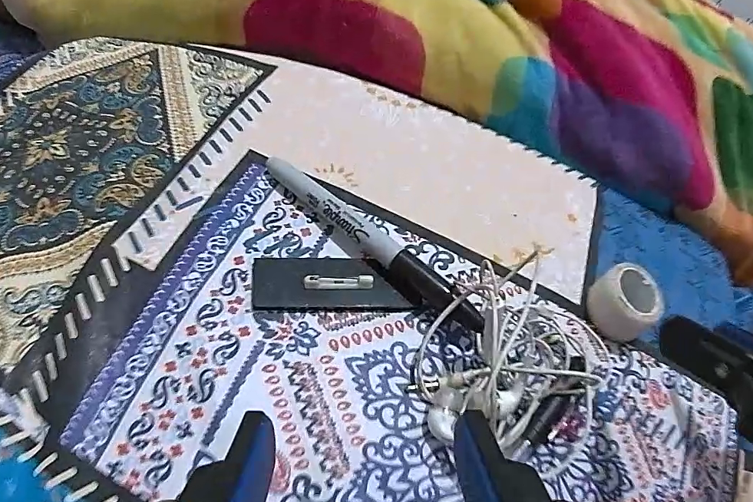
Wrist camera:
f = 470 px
[INFO] farther from lens, the tape roll or the patterned bedspread located at (x=4, y=325): The tape roll.
[INFO] length of the black clip card: 6 cm.
